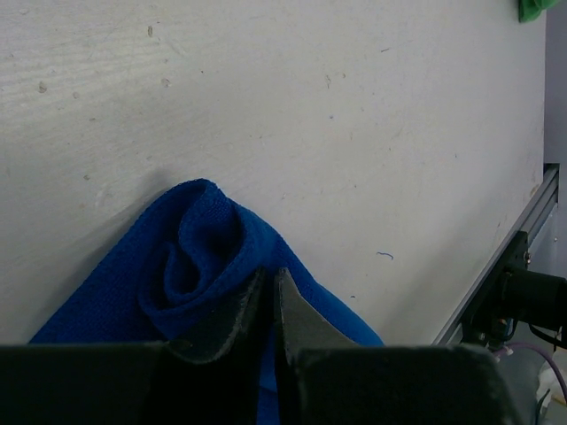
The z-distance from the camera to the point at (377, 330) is 26.8 cm.
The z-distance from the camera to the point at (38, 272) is 11.5 cm.
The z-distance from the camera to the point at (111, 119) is 12.5 cm.
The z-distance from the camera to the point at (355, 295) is 24.1 cm.
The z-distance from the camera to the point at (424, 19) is 26.0 cm.
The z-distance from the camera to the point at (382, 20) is 22.5 cm.
